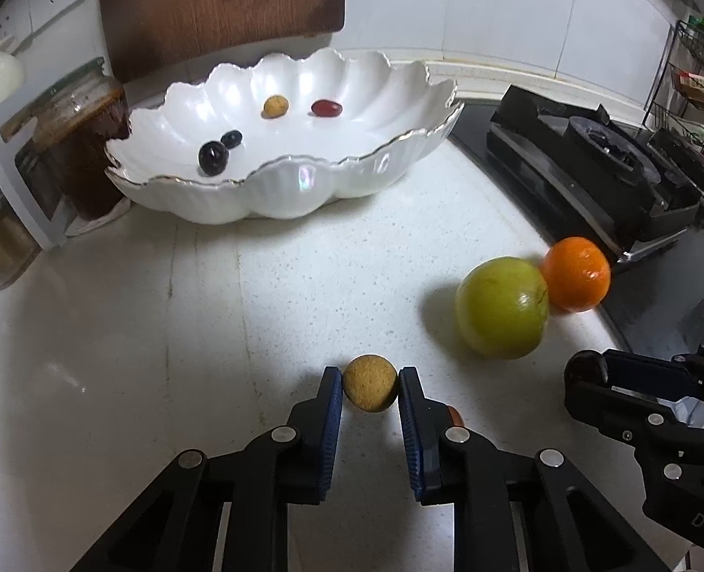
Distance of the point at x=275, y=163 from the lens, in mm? roughly 122 millimeters
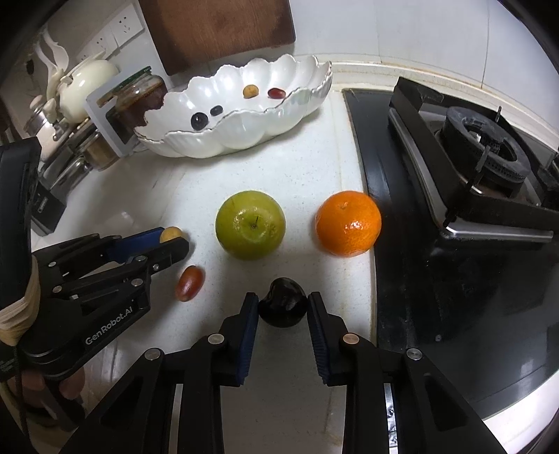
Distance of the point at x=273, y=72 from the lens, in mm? roughly 301 millimeters
